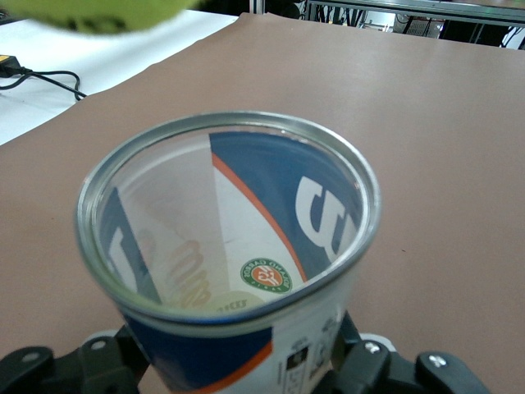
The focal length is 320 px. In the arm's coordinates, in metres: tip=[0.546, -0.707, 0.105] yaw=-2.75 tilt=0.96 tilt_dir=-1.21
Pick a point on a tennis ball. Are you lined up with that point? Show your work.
Tennis ball: pixel (95, 16)
Spot straight below the gripper: (247, 392)
Error right in the image ≈ -0.075 m
Error up in the image ≈ 0.095 m
Image right, in the arm's axes = (cos(yaw), sin(yaw)) = (cos(-2.75), sin(-2.75)) = (-0.924, -0.382)
Image up, in the arm's axes = (-sin(yaw), cos(yaw)) = (0.382, -0.924)
Move = error right × image right + error up × image up = -0.075 × (-0.924, -0.382) + 0.095 × (0.382, -0.924) = (0.106, -0.059) m
New position = tip + move = (0.546, -0.707) + (0.106, -0.059) = (0.652, -0.766) m
Distance to move = √(0.106² + (-0.059)²) = 0.121 m
Lined up (within 0.02 m)? 0.121 ≥ 0.02, so no
